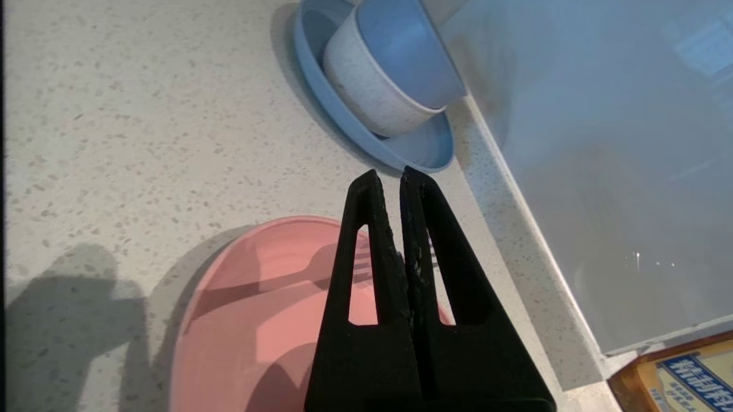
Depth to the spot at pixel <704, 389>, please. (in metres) 0.469 m
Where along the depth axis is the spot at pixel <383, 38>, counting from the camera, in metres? 0.350 m
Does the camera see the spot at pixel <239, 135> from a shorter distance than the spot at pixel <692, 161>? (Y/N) Y
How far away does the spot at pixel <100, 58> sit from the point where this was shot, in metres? 0.245 m
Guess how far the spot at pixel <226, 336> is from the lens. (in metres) 0.209 m
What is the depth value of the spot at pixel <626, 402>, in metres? 0.514 m
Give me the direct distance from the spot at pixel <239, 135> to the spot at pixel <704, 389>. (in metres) 0.511 m
